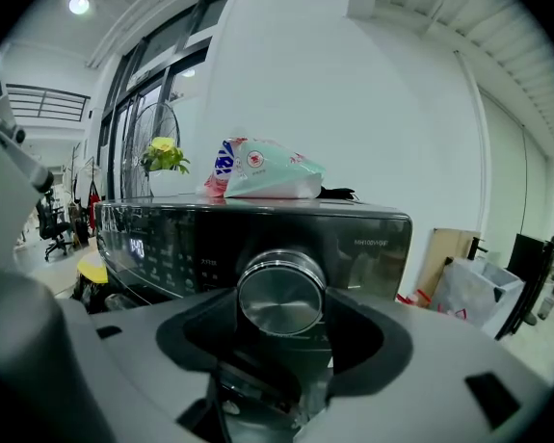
Operator: What depth does the camera see pixel column 371, row 185 at in centimetres? Leave out the unit.
Robot: 74.0
Operator: Give me the range from the camera to pixel column 277, row 131. Report lengths in centimetres. Leave out the unit.
Robot: 79.6
Operator: is the camera less than 20 centimetres away from pixel column 326, row 223
Robot: Yep
Operator: What's the z-distance of pixel column 296, row 299 from the camera in centimetres? Leave out the unit.
Robot: 9.0
Operator: Which of pixel column 265, row 343 or pixel column 349, row 118 is the shorter distance from the camera?
Robot: pixel column 265, row 343
Operator: Find the depth of pixel column 322, row 285. Report lengths in centimetres. Leave out the unit.
Robot: 8.9
